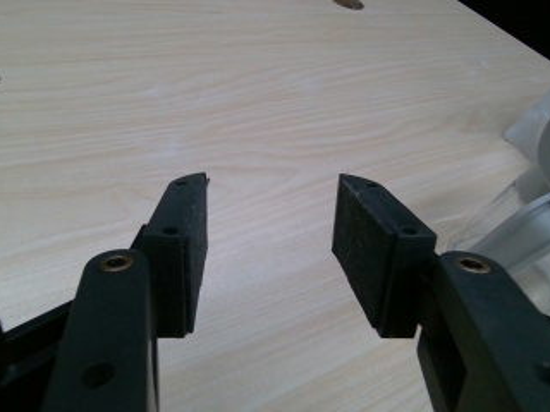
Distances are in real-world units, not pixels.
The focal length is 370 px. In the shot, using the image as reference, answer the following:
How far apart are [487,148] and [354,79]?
0.475 feet

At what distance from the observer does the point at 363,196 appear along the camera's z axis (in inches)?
3.93

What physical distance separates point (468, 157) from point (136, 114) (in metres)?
0.29

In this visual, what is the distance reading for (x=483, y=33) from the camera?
1.901ft

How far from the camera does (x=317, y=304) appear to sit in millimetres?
219

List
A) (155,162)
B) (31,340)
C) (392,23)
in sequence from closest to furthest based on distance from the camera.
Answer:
(31,340), (155,162), (392,23)

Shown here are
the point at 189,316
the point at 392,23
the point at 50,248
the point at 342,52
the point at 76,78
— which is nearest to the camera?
the point at 189,316

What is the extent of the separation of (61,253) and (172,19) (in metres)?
0.29

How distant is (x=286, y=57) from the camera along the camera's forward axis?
15.38 inches

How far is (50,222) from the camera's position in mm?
206

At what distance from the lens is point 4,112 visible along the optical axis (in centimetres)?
24.9

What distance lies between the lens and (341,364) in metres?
0.20

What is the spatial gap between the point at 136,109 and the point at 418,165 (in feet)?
0.78

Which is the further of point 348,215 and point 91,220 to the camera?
point 91,220

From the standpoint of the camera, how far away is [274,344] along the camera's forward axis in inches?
7.78

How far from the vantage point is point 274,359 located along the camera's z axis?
19.2cm

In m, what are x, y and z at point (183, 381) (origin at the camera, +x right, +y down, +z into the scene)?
(-0.044, 0.084, 0.174)

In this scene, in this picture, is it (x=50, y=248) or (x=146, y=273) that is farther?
(x=50, y=248)

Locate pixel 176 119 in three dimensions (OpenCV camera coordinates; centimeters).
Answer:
(-7.8, -6.8, 28.8)

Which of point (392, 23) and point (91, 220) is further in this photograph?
point (392, 23)

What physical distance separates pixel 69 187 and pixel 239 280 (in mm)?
122

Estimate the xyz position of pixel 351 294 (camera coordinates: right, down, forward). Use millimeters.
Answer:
(46, 53, 229)

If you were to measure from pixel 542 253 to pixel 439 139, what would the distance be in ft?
0.66
